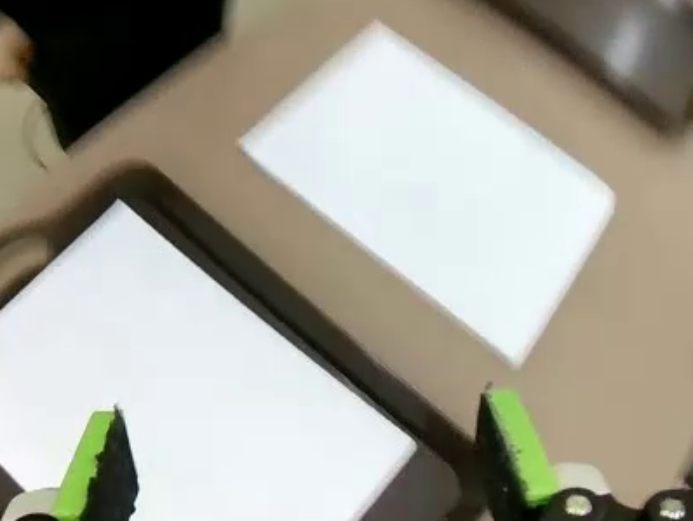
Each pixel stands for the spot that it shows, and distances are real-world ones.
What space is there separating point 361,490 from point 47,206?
1.053 feet

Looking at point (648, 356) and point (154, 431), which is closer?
point (154, 431)

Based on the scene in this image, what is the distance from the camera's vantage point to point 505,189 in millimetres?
567

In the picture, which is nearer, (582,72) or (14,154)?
(582,72)

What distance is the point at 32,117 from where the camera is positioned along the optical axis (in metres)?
1.47

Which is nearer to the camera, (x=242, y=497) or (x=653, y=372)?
(x=242, y=497)

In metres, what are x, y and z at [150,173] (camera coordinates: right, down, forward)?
(-0.156, -0.069, 0.485)

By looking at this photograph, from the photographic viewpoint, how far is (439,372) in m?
0.48

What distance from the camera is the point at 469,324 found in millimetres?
505

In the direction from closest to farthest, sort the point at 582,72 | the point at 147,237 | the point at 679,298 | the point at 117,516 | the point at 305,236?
the point at 117,516 < the point at 147,237 < the point at 305,236 < the point at 679,298 < the point at 582,72

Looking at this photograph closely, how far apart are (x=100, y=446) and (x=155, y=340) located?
32.8cm

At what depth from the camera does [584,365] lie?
0.52 m

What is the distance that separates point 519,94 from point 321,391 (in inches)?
14.54

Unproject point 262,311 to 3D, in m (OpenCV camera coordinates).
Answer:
(-0.062, 0.038, 0.463)

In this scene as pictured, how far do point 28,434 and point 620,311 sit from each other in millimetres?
502

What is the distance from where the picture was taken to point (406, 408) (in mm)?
457

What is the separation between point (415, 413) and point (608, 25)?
0.56 metres

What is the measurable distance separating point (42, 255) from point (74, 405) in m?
0.12

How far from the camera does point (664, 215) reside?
60.7 centimetres

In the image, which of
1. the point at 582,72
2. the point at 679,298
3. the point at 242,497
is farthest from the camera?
the point at 582,72

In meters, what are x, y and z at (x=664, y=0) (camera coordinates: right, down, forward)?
(0.463, -0.355, 0.769)

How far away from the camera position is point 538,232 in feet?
1.83

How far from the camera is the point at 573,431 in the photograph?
1.610 ft
